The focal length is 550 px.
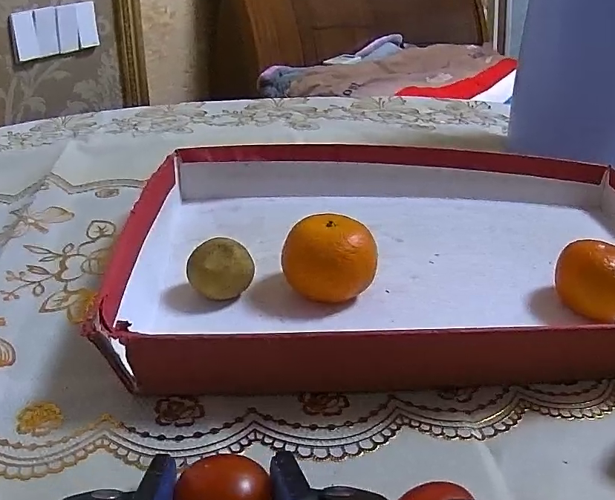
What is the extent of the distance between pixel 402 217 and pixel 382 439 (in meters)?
0.179

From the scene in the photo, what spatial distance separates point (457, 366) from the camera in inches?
7.64

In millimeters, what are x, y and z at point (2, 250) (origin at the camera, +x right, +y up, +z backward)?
(-179, 5, -295)

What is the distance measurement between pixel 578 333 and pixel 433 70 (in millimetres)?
1341

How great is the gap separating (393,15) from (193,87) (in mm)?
843

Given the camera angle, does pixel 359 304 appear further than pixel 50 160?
No

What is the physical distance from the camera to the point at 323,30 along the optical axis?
4.561 ft

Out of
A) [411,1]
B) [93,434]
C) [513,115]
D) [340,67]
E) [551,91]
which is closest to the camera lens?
[93,434]

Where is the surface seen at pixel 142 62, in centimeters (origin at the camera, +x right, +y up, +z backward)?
(-31.1, 38.1, -102.6)

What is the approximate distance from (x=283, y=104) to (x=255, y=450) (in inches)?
19.50

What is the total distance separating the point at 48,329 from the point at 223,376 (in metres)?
0.094

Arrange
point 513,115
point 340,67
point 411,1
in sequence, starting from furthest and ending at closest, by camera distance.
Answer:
point 411,1 → point 340,67 → point 513,115

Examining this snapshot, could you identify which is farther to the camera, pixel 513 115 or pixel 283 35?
pixel 283 35

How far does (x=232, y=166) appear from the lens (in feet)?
1.121

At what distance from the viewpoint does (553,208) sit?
36.7cm

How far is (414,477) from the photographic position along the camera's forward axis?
0.546ft

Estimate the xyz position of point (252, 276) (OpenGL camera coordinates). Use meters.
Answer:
(-0.025, -0.012, -0.251)

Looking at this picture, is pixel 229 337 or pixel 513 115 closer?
pixel 229 337

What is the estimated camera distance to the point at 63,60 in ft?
2.889

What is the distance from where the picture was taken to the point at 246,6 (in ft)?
3.717

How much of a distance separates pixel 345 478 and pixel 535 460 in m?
0.069

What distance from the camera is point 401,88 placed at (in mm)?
1156

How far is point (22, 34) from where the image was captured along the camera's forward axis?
79.1 cm
